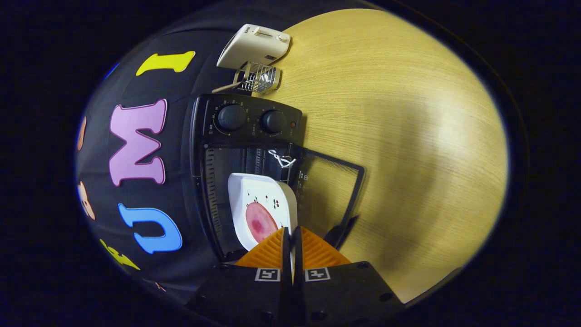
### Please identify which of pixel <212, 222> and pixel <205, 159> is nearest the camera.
Pixel <205, 159>

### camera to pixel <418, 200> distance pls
14.7 cm

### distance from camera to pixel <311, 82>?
25.4 cm

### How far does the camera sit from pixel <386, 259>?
17.3 cm

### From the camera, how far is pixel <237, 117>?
16.2 cm

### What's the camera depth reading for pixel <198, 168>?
16.2 cm

